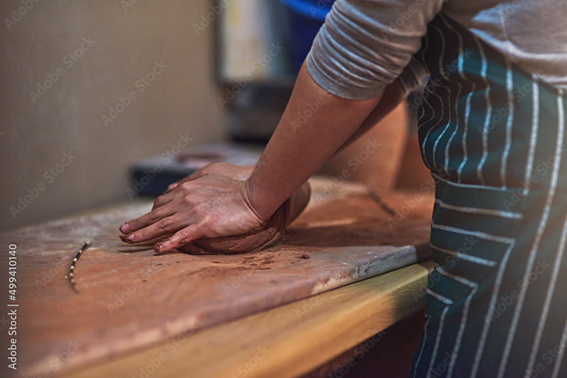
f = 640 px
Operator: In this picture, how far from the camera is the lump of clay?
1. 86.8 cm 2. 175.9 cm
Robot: 1
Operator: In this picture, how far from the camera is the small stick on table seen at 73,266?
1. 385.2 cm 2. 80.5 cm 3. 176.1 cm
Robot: 2
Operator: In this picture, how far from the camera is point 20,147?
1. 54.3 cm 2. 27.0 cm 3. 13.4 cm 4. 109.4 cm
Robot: 4
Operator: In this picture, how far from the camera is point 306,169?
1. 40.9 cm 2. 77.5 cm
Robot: 2
